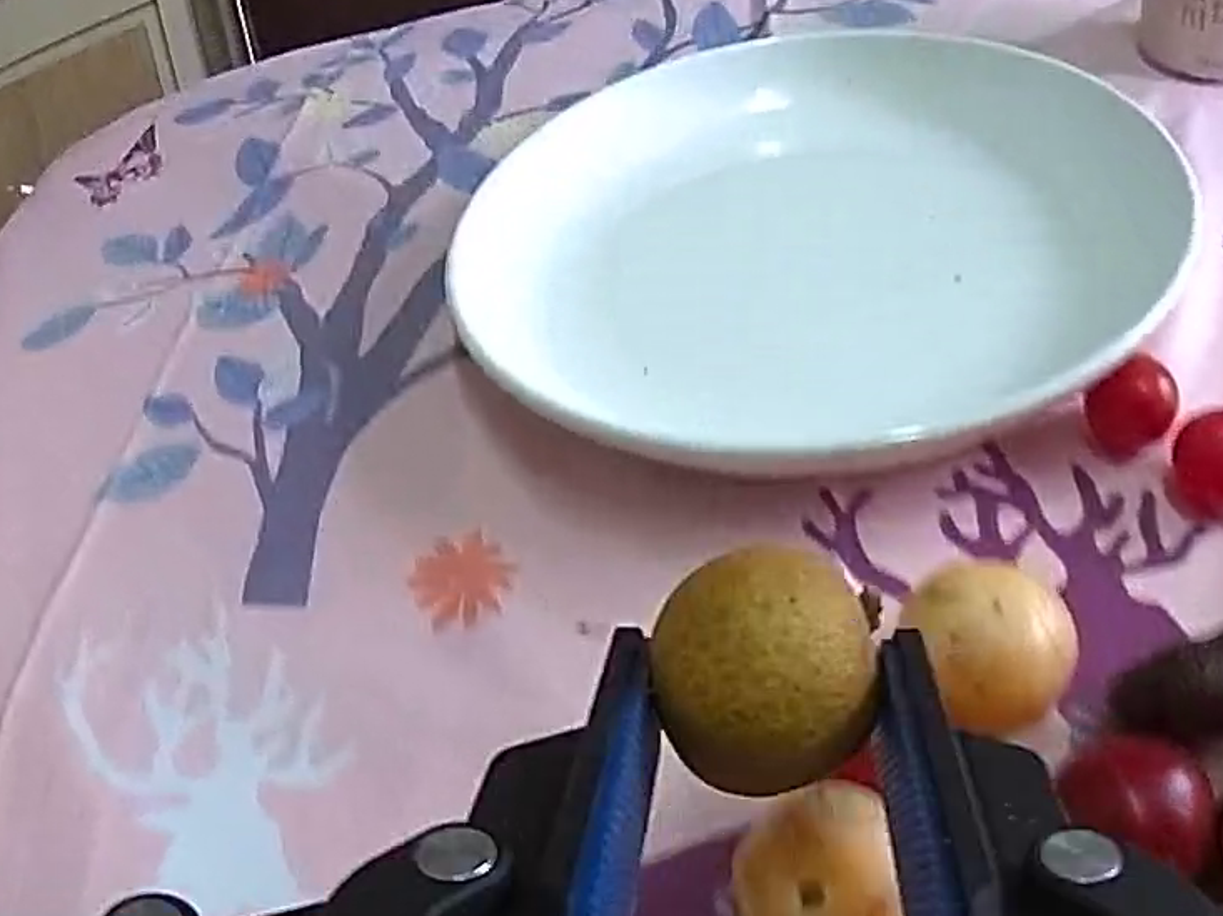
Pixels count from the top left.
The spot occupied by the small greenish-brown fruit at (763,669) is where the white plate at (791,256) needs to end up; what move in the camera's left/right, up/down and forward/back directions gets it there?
Left: 0.4 in, then down: 3.2 in, then back: 10.1 in.
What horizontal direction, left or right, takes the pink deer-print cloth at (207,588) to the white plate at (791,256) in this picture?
Right.
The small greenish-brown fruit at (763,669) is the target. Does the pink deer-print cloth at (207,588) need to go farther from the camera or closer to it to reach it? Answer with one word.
Closer.
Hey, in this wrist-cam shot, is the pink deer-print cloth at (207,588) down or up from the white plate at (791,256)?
Down.
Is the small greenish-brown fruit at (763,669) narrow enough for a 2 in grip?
Yes.
